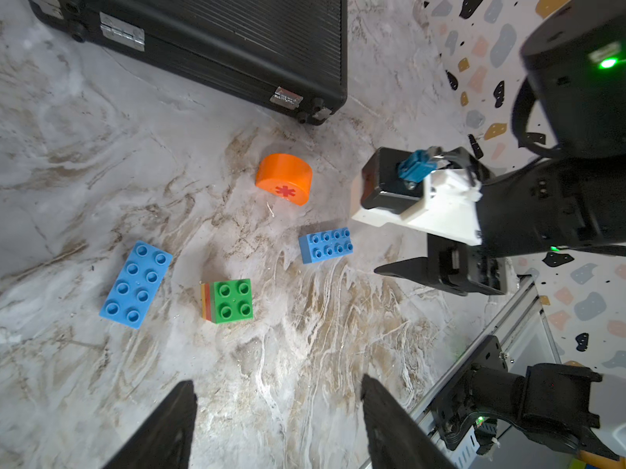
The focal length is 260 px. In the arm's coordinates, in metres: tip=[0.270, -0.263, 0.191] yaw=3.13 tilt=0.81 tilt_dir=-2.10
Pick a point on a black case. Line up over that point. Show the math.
Black case: at (234, 40)
Spot straight below the gripper: (192, 336)
Error right in the image ≈ 0.009 m
Error up in the image ≈ 0.253 m
Image right, in the arm's axes = (cos(yaw), sin(yaw)) = (cos(3.13), sin(3.13)) = (-1.000, 0.012)
Image up, in the arm's axes = (-sin(yaw), cos(yaw)) = (-0.012, -1.000)
Move = error right · image right + error up · image up = 0.009 · (-1.000, 0.012) + 0.253 · (-0.012, -1.000) = (-0.012, -0.253) m
Target = tip + move = (0.270, -0.263) + (-0.012, -0.253) = (0.258, -0.516) m
Distance to move = √((-0.012)² + (-0.253)²) = 0.253 m
Lined up before moving (within 0.02 m)? 0.253 ≥ 0.02, so no
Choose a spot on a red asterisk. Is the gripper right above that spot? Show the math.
Red asterisk: at (286, 192)
Spot straight below the gripper: (192, 336)
Error right in the image ≈ 0.093 m
Error up in the image ≈ 0.146 m
Image right, in the arm's axes = (cos(yaw), sin(yaw)) = (cos(3.13), sin(3.13)) = (-1.000, 0.012)
Image up, in the arm's axes = (-sin(yaw), cos(yaw)) = (-0.012, -1.000)
Move = error right · image right + error up · image up = 0.093 · (-1.000, 0.012) + 0.146 · (-0.012, -1.000) = (-0.095, -0.145) m
Target = tip + move = (0.270, -0.263) + (-0.095, -0.145) = (0.175, -0.408) m
Distance to move = √((-0.095)² + (-0.145)²) = 0.173 m
Lined up (within 0.02 m)? 0.173 ≥ 0.02, so no
